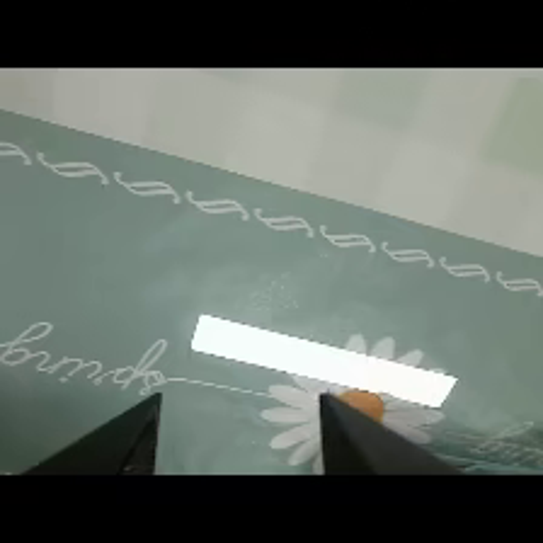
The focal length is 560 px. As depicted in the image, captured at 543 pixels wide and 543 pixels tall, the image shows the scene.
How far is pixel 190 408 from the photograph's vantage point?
1.200 ft

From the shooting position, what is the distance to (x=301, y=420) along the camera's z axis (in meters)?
0.377

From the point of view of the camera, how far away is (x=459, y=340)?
34.4 centimetres

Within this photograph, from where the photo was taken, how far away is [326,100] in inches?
10.33

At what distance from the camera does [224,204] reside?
0.288m

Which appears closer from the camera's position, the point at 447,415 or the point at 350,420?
the point at 350,420

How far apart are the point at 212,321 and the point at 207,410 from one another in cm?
7.3

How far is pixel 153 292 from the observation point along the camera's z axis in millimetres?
315

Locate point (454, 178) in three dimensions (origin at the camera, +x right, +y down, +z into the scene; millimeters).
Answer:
(113, -64, 287)

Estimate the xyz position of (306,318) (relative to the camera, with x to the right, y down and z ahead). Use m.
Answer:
(0.042, 0.009, 0.331)

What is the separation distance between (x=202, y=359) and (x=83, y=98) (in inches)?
6.48

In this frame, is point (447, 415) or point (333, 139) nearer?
point (333, 139)

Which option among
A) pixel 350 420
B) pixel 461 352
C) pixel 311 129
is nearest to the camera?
pixel 350 420

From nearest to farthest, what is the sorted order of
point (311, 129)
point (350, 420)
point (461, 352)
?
point (350, 420) → point (311, 129) → point (461, 352)

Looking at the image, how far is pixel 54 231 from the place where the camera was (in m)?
0.290

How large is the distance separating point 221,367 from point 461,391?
0.524ft

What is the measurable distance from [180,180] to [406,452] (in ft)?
0.601

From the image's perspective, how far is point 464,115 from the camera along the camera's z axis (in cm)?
27.0

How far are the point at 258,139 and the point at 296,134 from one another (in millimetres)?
19

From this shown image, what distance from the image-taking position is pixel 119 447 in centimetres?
14.6

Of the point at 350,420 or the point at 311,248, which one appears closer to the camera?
the point at 350,420

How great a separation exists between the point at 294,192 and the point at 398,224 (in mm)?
61

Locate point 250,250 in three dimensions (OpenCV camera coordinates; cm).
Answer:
(0.8, -2.9, 30.4)
